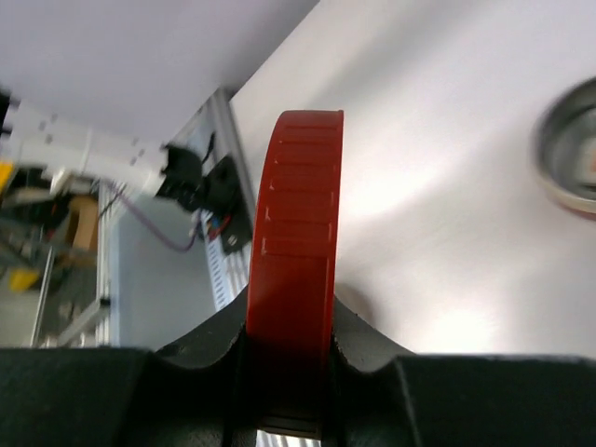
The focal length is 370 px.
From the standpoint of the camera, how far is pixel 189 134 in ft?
2.773

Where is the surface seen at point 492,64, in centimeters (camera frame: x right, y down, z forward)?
(21.7, -18.1, 40.4)

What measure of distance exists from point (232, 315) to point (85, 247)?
317.7cm

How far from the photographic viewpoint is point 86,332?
92.1cm

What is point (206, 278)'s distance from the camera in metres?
0.657

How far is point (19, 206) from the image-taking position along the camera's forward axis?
3.075m

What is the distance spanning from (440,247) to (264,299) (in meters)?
0.344

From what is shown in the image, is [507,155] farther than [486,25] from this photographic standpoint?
No

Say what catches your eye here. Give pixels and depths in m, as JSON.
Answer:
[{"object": "red lid", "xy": [293, 242], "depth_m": 0.086}]

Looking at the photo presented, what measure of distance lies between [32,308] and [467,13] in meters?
3.440

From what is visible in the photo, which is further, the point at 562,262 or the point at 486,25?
the point at 486,25

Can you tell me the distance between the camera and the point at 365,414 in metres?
0.054

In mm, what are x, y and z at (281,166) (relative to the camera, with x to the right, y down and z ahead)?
(-4, -16, 96)

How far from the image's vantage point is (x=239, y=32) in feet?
2.368

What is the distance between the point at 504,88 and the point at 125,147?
1.588ft

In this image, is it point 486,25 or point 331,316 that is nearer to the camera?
point 331,316

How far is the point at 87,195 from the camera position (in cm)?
305.7

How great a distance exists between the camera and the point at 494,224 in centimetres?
35.9
